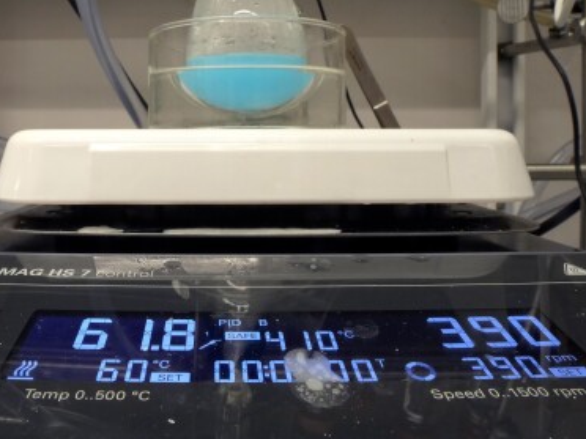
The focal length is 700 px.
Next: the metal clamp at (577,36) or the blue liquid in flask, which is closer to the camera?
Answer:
The blue liquid in flask.
